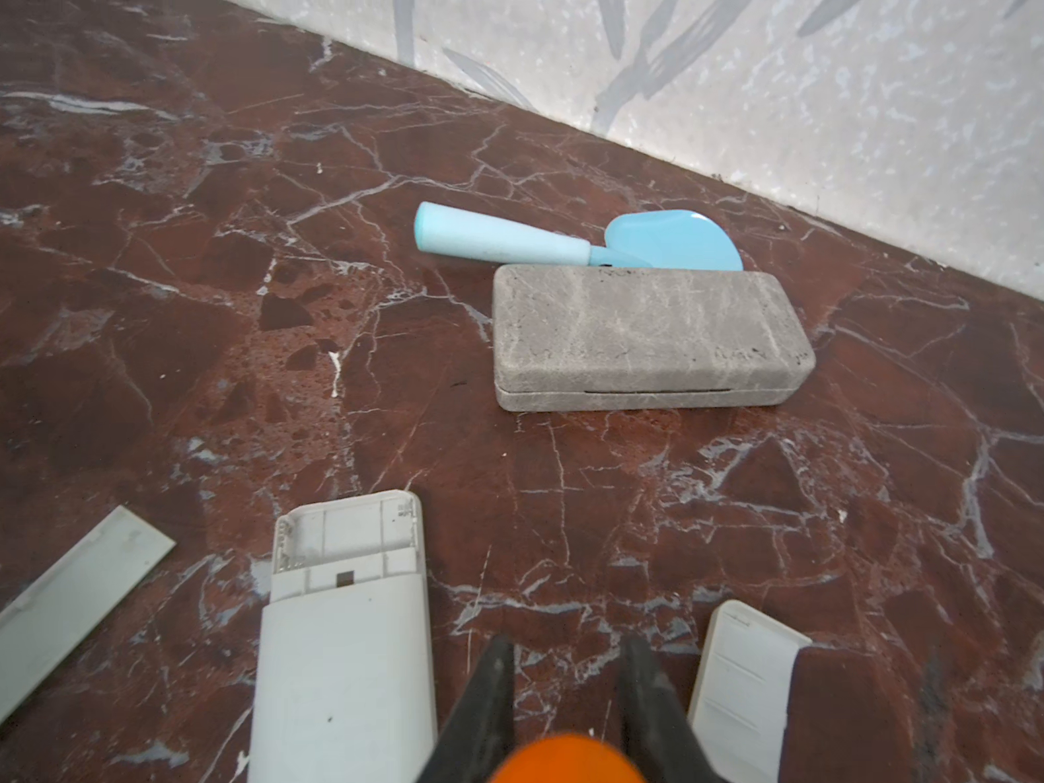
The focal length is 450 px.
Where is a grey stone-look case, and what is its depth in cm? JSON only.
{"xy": [605, 337], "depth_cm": 21.3}
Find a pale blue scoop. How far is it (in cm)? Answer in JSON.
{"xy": [676, 238], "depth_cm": 29.1}
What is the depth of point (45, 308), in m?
0.22
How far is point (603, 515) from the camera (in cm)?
20.4
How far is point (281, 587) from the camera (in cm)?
15.9
